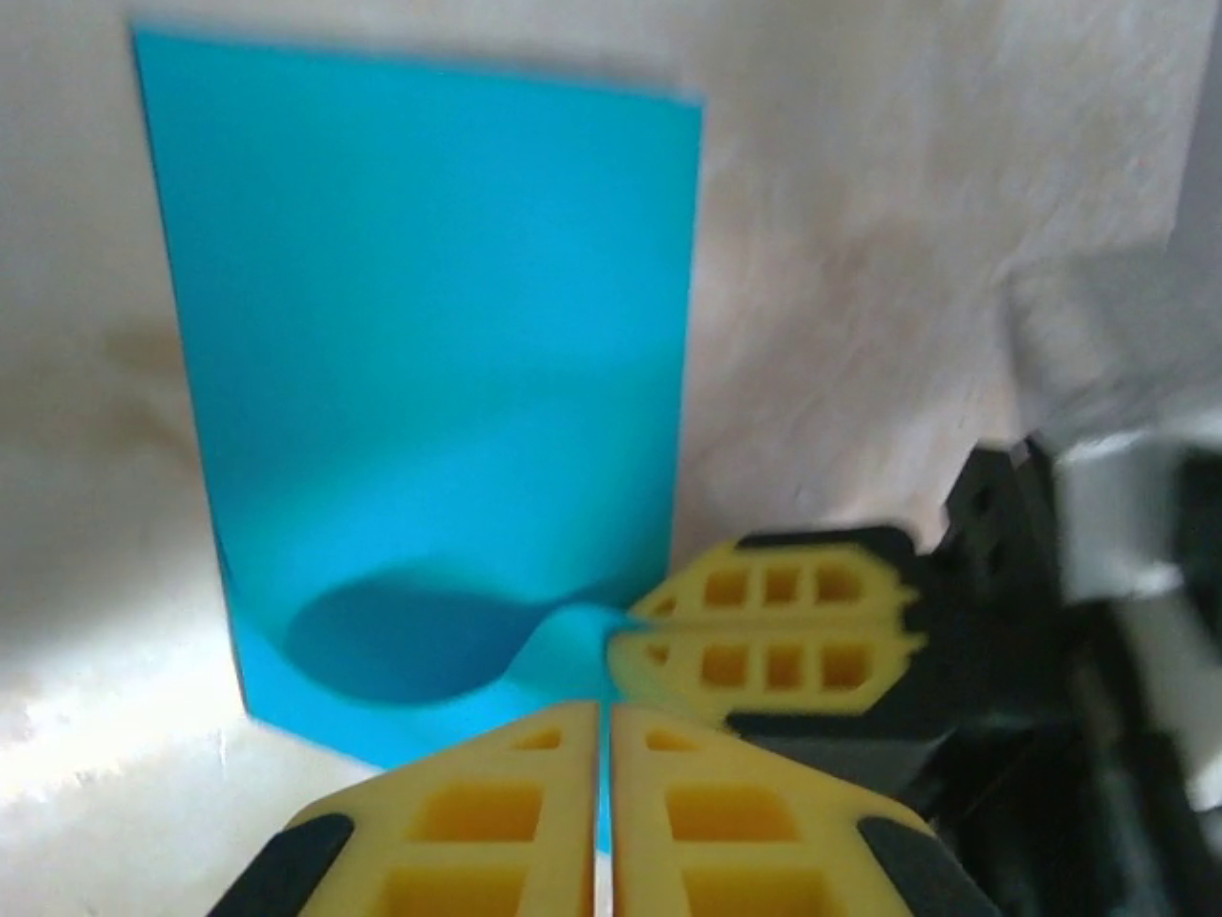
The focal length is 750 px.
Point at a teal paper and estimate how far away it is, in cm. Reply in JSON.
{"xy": [430, 258], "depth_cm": 12.3}
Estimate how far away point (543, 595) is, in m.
0.157
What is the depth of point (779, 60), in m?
0.175
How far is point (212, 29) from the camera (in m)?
0.095
